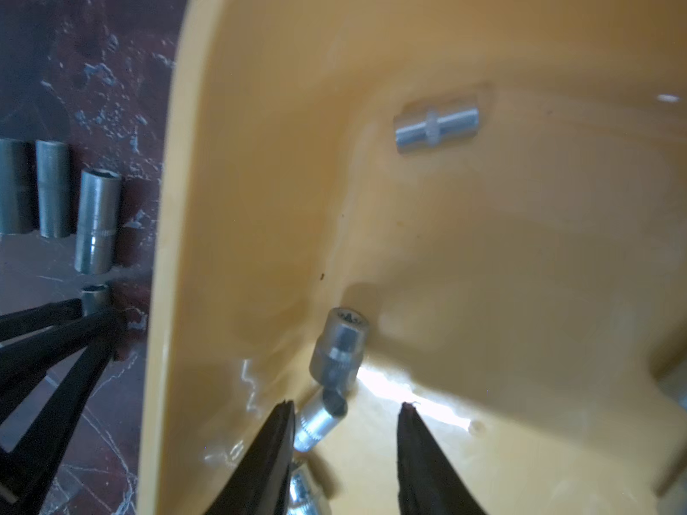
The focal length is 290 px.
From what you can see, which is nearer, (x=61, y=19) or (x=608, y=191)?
(x=608, y=191)

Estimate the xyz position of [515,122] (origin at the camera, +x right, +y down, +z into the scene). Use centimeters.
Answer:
(5.1, -3.7, 8.5)

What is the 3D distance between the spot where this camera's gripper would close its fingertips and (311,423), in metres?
0.025

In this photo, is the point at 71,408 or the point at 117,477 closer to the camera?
the point at 71,408

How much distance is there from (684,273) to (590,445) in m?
0.057

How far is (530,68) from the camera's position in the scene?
79 millimetres

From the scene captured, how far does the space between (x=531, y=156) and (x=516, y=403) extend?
0.251 ft

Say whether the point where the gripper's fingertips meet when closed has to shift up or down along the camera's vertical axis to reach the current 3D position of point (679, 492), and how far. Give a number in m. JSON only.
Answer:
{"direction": "down", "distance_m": 0.018}

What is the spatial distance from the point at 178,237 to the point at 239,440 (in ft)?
0.247

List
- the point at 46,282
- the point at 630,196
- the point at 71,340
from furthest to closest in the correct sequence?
the point at 46,282, the point at 71,340, the point at 630,196

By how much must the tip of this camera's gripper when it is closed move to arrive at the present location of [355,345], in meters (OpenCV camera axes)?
(0.004, -0.020, 0.007)

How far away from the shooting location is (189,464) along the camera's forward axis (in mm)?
78

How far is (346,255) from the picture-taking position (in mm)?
107

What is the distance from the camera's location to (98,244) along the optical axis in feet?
0.463

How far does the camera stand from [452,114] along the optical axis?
84 millimetres

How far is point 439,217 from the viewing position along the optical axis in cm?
9.7

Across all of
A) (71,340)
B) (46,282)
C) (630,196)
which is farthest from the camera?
(46,282)

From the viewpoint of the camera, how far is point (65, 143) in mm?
148

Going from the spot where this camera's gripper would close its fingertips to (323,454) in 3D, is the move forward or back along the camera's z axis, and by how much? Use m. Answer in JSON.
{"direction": "forward", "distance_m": 0.033}

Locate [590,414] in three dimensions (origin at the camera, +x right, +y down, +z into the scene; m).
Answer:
(0.080, 0.047, 0.094)

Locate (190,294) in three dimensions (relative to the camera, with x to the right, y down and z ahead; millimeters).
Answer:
(-32, 7, 60)

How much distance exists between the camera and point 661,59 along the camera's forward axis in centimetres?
7.0

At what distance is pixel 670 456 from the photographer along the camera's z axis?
0.090 meters

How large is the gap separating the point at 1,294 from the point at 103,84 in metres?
0.164

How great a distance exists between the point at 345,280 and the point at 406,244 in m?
0.026

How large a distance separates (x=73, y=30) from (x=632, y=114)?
22.4 centimetres

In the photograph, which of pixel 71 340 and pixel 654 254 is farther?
pixel 71 340
